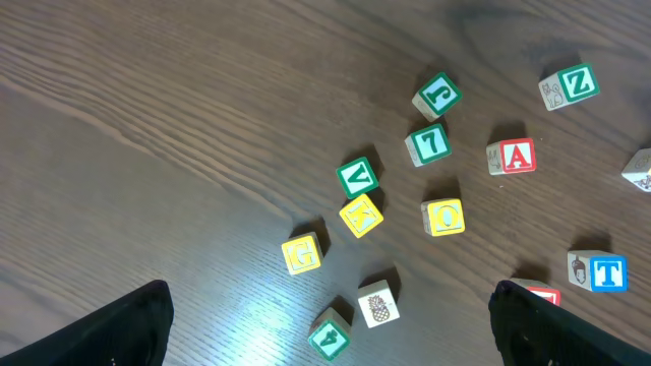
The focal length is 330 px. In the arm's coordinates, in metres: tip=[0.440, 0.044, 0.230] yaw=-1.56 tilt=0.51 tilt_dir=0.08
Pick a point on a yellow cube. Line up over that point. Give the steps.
Yellow cube: at (362, 218)
Spot straight below the gripper: (336, 229)
Offset right in the image ≈ 0.024 m
Offset up in the image ≈ 0.013 m
Image right, in the arm's axes = (cos(yaw), sin(yaw)) = (cos(-1.56), sin(-1.56)) = (0.011, -1.000)
Image up, in the arm's axes = (-sin(yaw), cos(yaw)) = (1.000, 0.011)
Move = offset right · image right + offset up · image up = 0.024 · (0.011, -1.000) + 0.013 · (1.000, 0.011) = (0.013, -0.024) m
New position = tip + move = (0.440, 0.044) + (0.013, -0.024) = (0.453, 0.020) m
Length of the move = √(0.013² + (-0.024)²) = 0.027 m
Lined up before the move (within 0.02 m)? 0.027 ≥ 0.02, so no
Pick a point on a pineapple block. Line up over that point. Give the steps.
Pineapple block: at (376, 300)
Spot straight below the gripper: (336, 229)
Offset right in the image ≈ 0.037 m
Offset up in the image ≈ -0.061 m
Image right, in the arm's axes = (cos(yaw), sin(yaw)) = (cos(-1.56), sin(-1.56)) = (0.011, -1.000)
Image up, in the arm's axes = (-sin(yaw), cos(yaw)) = (1.000, 0.011)
Move = offset right · image right + offset up · image up = 0.037 · (0.011, -1.000) + (-0.061) · (1.000, 0.011) = (-0.061, -0.038) m
New position = tip + move = (0.440, 0.044) + (-0.061, -0.038) = (0.379, 0.006) m
Length of the move = √((-0.061)² + (-0.038)²) = 0.072 m
Lined up before the move (within 0.02 m)? 0.072 ≥ 0.02, so no
